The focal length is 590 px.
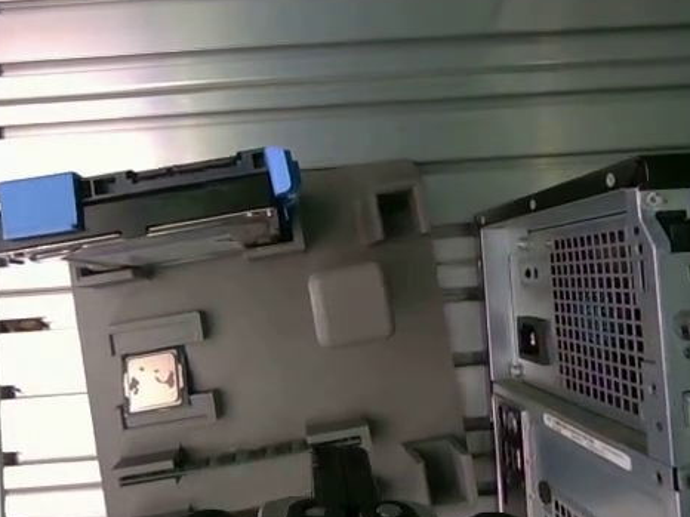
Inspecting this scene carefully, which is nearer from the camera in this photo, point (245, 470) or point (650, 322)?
point (650, 322)

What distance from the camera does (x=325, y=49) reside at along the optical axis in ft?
1.202

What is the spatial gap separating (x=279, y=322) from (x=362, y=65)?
0.168 m

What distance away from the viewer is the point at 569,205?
252 millimetres

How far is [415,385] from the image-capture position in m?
0.357

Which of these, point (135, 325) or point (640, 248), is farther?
point (135, 325)

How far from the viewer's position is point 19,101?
346mm

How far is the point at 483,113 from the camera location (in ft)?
1.232

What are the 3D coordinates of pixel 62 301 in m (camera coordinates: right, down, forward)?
(-0.172, 0.026, 0.344)

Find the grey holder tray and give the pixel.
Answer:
[271, 388]

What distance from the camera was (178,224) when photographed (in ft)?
0.661

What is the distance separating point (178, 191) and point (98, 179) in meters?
0.029

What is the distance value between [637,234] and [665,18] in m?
0.261

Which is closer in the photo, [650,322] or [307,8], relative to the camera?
[650,322]

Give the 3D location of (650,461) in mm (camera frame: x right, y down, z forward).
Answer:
(103, 69, 207)

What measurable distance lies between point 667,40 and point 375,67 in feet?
0.630

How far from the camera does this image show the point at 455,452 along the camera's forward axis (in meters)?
0.334

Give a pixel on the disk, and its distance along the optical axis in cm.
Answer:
(131, 203), 19.9 cm

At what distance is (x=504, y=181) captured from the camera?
0.375 meters
